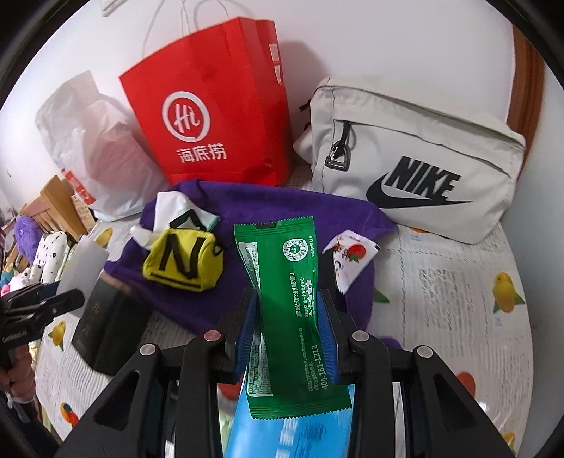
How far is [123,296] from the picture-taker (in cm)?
19.4

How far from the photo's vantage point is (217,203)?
1.115 feet

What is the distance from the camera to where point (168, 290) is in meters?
0.243

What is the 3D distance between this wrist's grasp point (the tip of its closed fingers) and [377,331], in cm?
12.6

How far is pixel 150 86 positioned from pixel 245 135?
173 mm

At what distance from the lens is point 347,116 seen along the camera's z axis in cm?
22.8

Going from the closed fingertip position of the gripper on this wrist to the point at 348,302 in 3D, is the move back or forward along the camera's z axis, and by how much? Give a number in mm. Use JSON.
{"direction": "forward", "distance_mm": 69}

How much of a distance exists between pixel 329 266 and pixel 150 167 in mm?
373

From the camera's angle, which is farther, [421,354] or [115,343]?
[115,343]

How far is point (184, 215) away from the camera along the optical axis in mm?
242

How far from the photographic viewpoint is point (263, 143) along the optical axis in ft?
0.873

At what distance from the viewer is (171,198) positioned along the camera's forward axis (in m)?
0.293

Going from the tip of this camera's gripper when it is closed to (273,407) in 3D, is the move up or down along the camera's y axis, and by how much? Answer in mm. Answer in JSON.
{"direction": "down", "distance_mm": 53}

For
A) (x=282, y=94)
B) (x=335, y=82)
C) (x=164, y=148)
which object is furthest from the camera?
(x=164, y=148)

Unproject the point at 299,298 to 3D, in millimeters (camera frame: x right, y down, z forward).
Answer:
(7, 33, 118)

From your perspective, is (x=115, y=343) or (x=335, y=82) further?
(x=335, y=82)

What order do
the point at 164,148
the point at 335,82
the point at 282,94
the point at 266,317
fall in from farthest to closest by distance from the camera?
the point at 164,148 → the point at 282,94 → the point at 335,82 → the point at 266,317

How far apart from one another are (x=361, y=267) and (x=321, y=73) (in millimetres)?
311

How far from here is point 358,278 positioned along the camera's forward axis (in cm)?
20.7

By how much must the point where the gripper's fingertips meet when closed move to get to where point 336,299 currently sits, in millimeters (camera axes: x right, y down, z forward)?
(49, 24, 80)

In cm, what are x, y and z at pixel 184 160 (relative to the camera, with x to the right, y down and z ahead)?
(-16.9, -13.1, 31.7)

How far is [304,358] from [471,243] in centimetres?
30.0

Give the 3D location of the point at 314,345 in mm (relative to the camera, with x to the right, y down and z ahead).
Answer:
(15, 57, 107)

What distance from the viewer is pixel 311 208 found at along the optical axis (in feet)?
0.953

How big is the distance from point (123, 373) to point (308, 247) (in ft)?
0.384

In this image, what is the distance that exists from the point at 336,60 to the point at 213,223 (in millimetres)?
329
